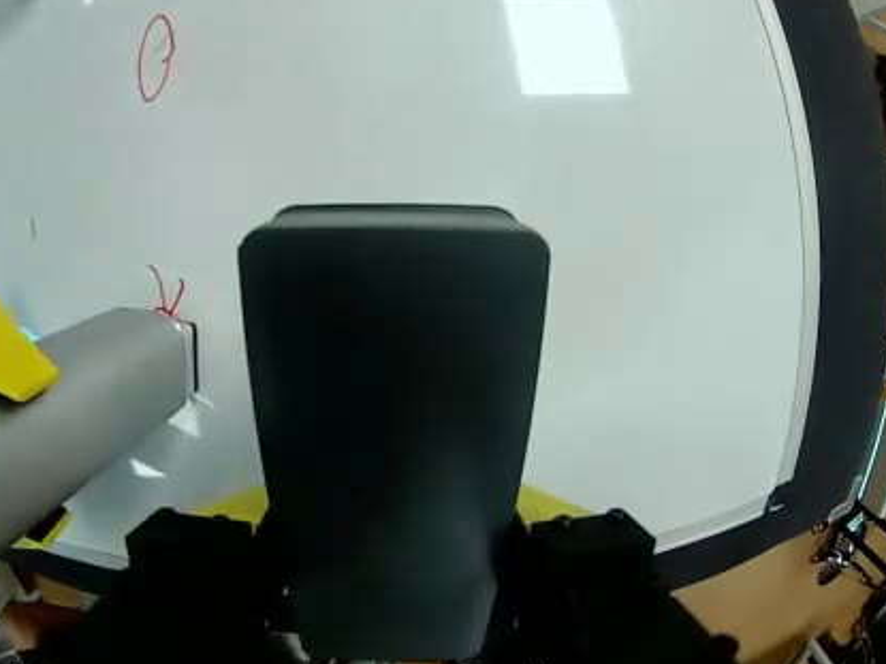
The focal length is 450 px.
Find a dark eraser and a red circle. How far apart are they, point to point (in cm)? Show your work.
Dark eraser: pixel (393, 421), depth ≈ 7.8 cm
Red circle: pixel (154, 56), depth ≈ 17.9 cm
Gap in the image plane ≈ 19.1 cm
Depth gap = 17.9 − 7.8 = 10.1 cm
Straight-line distance = √(gap in the image plane² + depth gap²) = √(19.1² + 10.1²) = 21.6 cm
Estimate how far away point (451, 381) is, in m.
0.07
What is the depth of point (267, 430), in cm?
8.0
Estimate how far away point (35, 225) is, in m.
0.20
